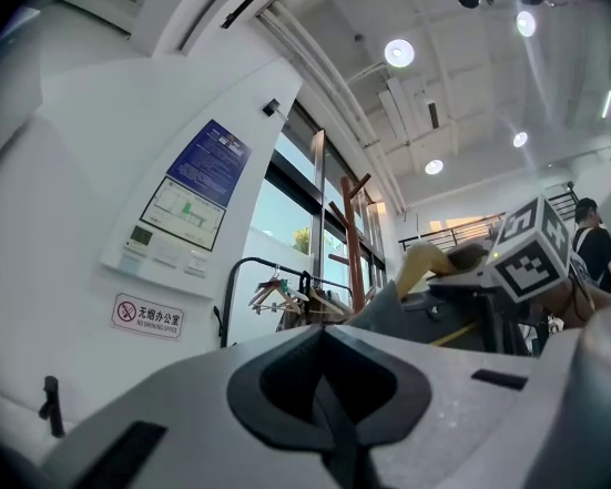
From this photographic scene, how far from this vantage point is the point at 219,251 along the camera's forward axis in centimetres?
66.9

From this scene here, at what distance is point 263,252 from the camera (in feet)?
4.27

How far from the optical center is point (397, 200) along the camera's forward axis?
4.84 metres

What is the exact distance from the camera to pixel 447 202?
4342 millimetres

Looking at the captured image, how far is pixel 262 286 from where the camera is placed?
864mm

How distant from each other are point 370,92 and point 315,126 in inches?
61.81

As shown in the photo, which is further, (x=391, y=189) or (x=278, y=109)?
(x=391, y=189)

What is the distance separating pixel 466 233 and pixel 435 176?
7.216ft

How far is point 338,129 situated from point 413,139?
2215 millimetres

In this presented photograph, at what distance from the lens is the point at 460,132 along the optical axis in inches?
122.63

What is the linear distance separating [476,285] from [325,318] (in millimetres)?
852

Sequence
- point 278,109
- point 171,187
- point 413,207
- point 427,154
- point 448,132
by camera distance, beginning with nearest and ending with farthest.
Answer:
point 171,187 < point 278,109 < point 448,132 < point 427,154 < point 413,207

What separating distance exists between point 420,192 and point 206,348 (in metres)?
6.34

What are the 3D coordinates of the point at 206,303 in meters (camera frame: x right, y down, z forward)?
(-0.384, 0.225, 0.587)

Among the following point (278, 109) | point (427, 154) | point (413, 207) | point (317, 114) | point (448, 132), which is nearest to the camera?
point (278, 109)

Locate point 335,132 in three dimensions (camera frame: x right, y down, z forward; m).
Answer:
(0.559, -2.239, 2.934)

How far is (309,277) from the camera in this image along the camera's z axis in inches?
38.96

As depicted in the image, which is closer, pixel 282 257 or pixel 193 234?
pixel 193 234

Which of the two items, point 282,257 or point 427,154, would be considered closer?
point 282,257

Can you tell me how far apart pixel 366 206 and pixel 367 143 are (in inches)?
58.31

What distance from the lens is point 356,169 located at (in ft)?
12.24

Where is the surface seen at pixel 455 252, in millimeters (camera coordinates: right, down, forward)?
(245, 13, 214)

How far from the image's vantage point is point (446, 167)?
4.30 metres
